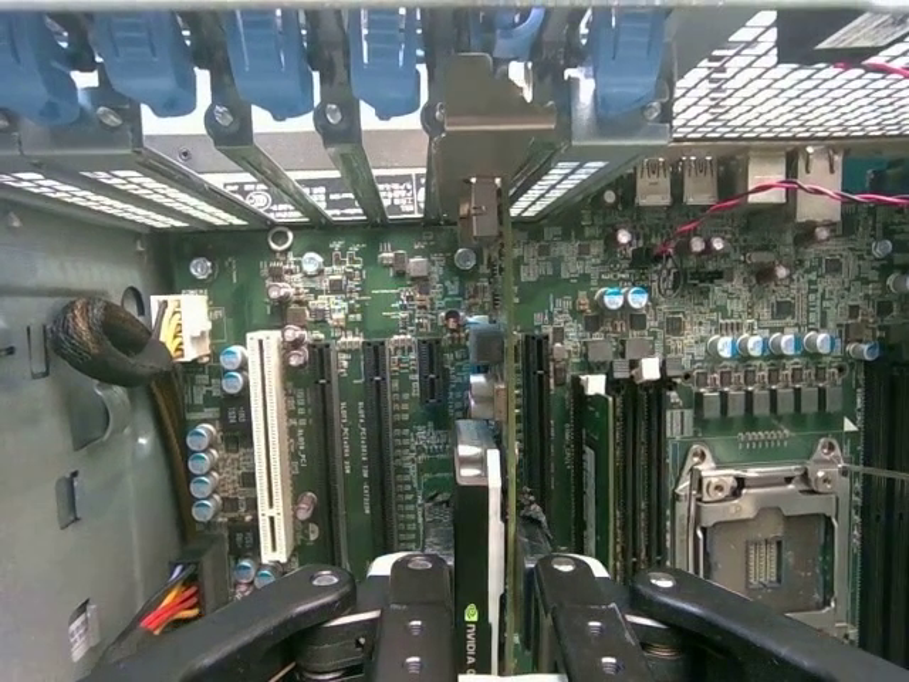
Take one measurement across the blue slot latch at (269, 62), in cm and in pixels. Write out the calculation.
True size ≈ 1.2 cm
Edges: (232, 71), (304, 55)
Apparent size = sqrt((304 - 232)^2 + (71 - 55)^2) = 74 px
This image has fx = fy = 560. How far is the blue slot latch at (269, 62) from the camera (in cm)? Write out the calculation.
Distance from the camera = focal length * true size / apparent size = 560 * 1.2 / 74 = 9.1 cm
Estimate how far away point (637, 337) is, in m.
0.222
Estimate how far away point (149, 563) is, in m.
0.196
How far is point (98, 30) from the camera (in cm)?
8.9
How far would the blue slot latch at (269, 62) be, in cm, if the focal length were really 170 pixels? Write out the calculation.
Distance from the camera = focal length * true size / apparent size = 170 * 1.2 / 74 = 2.8 cm
